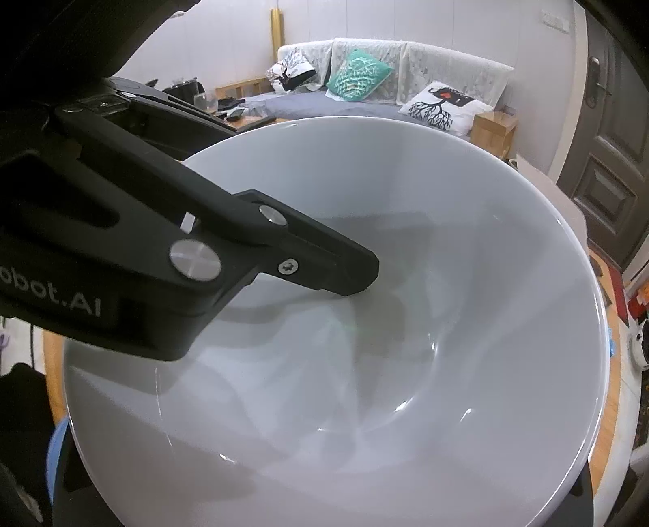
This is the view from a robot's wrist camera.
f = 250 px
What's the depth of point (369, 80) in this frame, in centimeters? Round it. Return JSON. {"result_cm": 114}
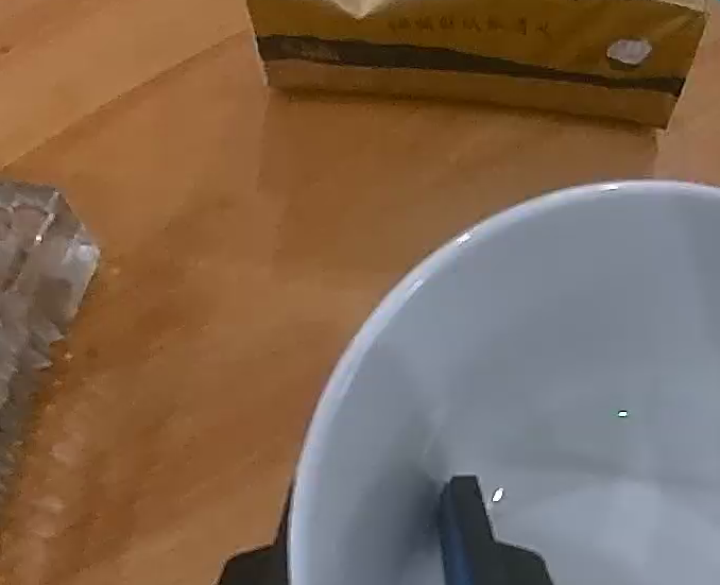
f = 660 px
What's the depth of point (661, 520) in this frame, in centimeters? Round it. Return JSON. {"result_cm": 13}
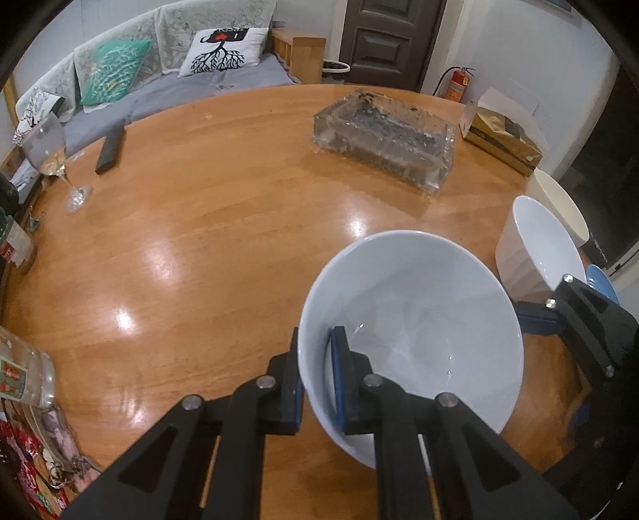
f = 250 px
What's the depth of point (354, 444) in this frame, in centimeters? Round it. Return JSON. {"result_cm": 7}
